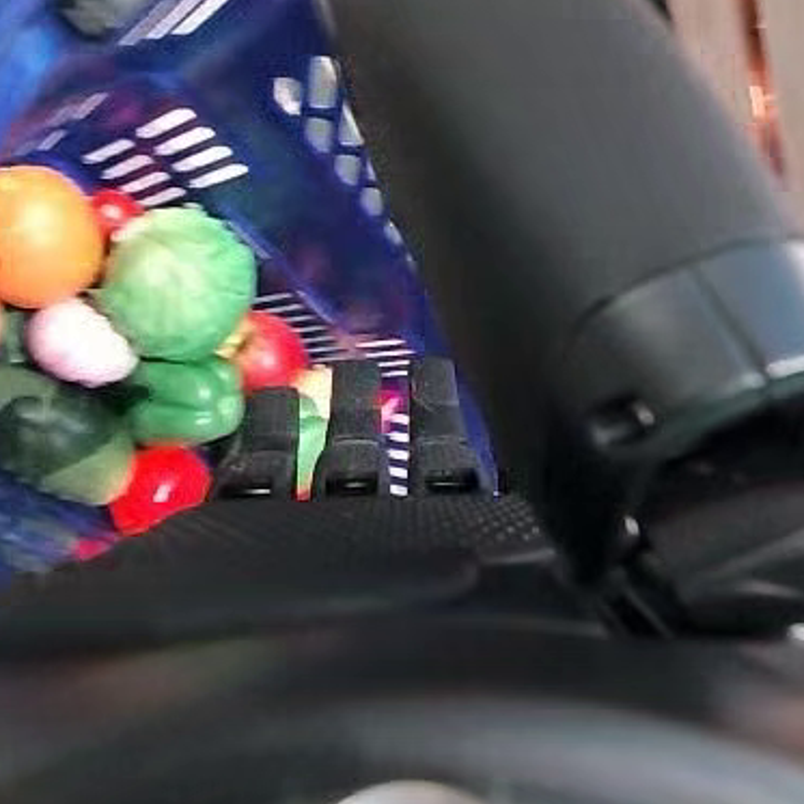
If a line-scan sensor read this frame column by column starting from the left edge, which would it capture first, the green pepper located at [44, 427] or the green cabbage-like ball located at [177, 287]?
the green pepper
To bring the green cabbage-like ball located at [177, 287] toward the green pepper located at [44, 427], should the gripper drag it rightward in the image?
no
